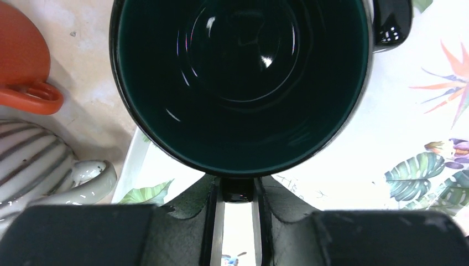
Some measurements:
Taking the dark green ceramic mug at (241,73) as reference, the orange mug at (30,95) appears on the left side in the photo.
Which way the dark green ceramic mug at (241,73) moves to reach the striped mug at (44,177), left or right in the image: left.
Along the image's vertical axis, the striped mug at (44,177) is displaced from the dark green ceramic mug at (241,73) in this direction: down.
Considering only the image's vertical axis, the way the orange mug at (30,95) lies from the striped mug at (44,177) is up.
